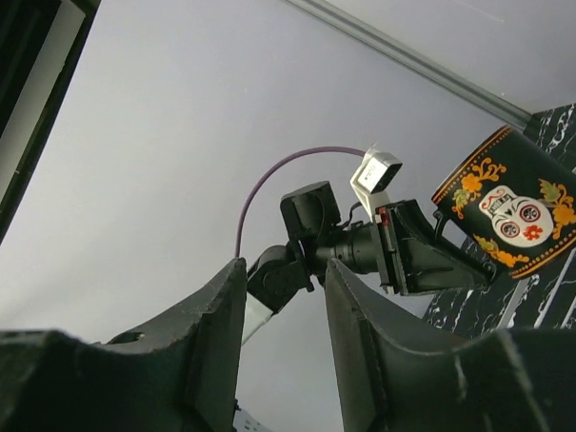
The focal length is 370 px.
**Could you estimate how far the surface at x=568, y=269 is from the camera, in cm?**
It's about 53.3cm away.

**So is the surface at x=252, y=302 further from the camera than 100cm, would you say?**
no

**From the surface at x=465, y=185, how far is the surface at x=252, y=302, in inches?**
Straight line: 11.0in.

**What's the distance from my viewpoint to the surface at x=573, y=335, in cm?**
The depth is 3.3cm.

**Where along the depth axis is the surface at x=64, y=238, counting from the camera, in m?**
Its depth is about 0.825m.

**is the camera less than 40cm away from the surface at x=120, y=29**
no

